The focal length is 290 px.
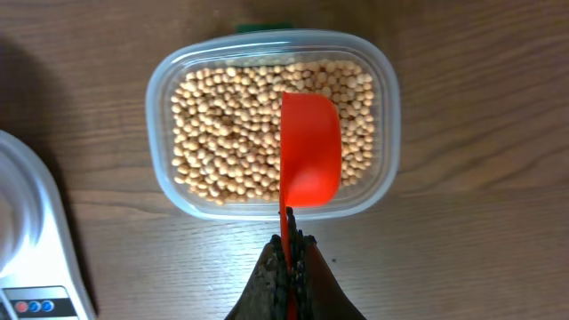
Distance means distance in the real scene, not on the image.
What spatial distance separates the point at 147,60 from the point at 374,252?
27.0 centimetres

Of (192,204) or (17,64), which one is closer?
(192,204)

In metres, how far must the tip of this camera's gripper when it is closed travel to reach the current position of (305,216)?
0.104

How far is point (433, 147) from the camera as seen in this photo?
0.818 ft

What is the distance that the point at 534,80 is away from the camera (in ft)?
0.767

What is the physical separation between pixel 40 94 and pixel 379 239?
34.0cm

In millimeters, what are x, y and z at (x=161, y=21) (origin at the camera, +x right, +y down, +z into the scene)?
(-102, -116, 243)

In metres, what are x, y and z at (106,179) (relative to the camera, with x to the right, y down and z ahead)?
(-0.168, 0.019, 0.274)

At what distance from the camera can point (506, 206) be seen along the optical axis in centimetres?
25.5

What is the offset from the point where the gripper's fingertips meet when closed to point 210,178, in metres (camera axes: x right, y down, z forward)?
(-0.049, -0.021, 0.105)

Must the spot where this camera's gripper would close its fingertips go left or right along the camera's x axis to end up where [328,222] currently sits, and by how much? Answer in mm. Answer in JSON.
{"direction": "right", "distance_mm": 44}

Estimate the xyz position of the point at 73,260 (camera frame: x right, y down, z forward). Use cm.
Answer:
(-20.3, 9.9, 27.9)

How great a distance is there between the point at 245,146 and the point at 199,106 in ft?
0.137

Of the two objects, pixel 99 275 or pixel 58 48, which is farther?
pixel 99 275

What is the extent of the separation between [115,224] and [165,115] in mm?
158

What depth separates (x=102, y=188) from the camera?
276 millimetres

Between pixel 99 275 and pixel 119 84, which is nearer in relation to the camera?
pixel 119 84

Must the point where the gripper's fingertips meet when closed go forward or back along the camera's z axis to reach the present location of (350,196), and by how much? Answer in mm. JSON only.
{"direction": "forward", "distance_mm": 101}

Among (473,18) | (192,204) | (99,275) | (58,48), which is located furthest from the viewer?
(99,275)

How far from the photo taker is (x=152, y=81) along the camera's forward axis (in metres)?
0.181

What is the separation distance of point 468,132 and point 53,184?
1.234 feet

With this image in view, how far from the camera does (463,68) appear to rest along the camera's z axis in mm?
236

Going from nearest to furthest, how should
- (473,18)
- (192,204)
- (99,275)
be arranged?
(192,204), (473,18), (99,275)

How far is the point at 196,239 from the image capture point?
0.281m

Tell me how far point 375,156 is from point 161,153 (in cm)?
14.4

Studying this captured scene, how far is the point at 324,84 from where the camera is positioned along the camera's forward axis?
201 mm

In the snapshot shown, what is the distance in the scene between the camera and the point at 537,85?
234 millimetres
